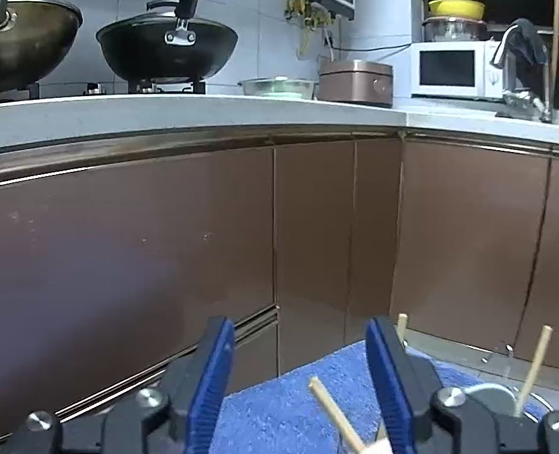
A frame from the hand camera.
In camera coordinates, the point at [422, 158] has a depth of 107cm.
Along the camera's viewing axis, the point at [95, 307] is 43cm out.
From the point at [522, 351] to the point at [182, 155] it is 112cm.
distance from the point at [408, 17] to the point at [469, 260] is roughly 114cm
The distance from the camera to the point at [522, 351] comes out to 97cm.
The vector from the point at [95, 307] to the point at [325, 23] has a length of 157cm.
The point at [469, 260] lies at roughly 104cm from the camera.
